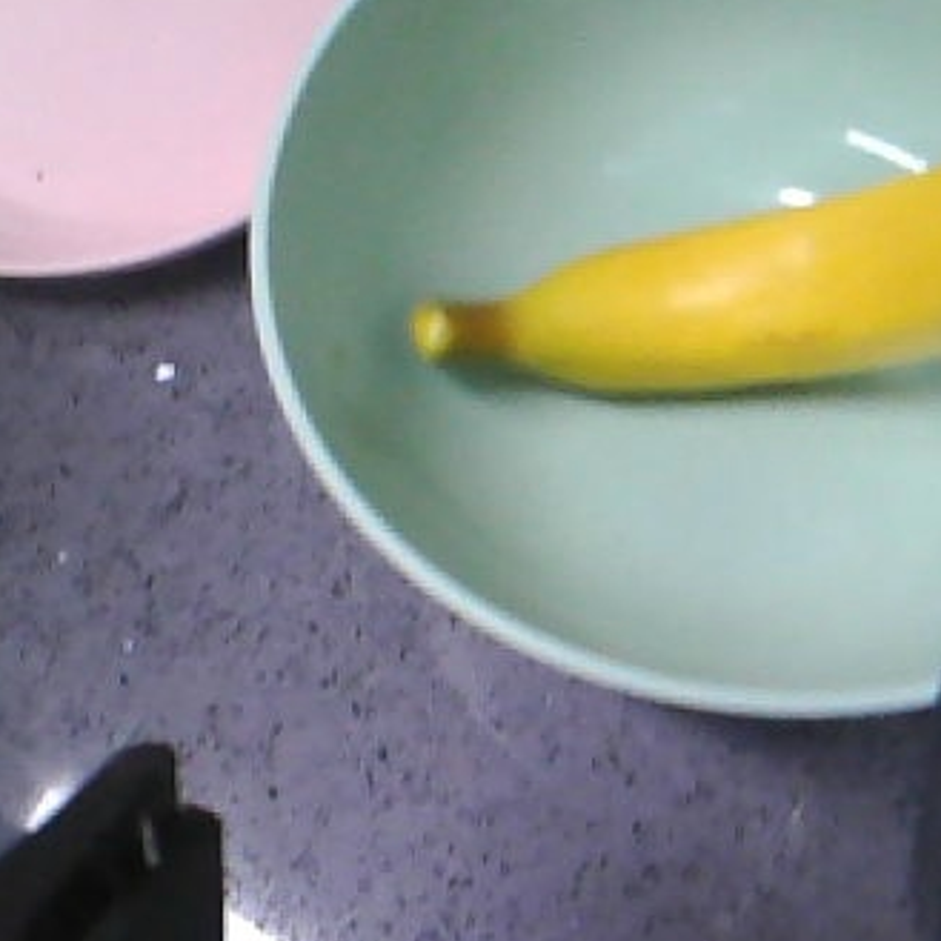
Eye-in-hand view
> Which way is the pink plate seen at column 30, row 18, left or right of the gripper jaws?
left
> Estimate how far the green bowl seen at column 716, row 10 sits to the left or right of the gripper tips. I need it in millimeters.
right: 38 mm
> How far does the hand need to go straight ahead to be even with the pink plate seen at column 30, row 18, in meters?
0.321 m
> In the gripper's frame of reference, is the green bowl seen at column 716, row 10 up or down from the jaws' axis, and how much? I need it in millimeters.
up: 51 mm
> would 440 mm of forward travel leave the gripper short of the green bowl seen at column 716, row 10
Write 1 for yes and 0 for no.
0
